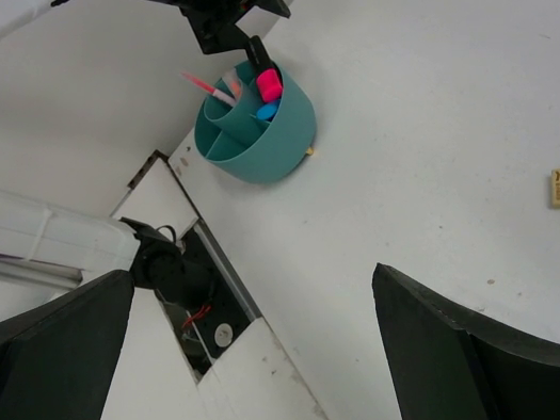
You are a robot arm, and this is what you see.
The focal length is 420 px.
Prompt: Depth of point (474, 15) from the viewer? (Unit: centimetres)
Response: It's about 48.5 cm away.

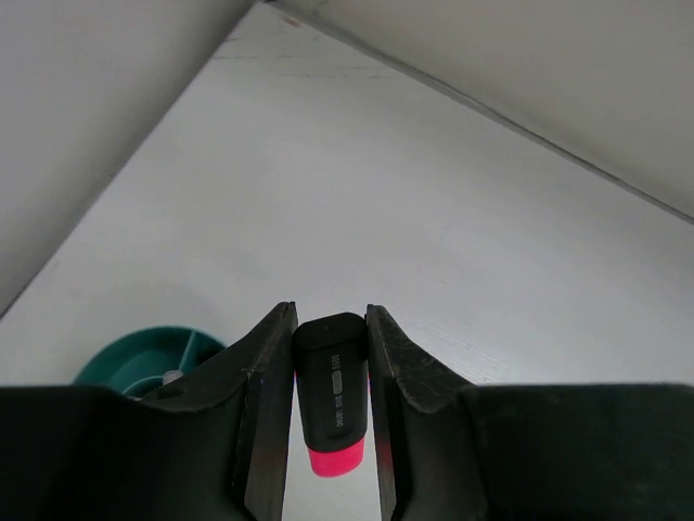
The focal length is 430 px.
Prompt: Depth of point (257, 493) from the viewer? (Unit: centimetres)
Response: It's about 7.8 cm away.

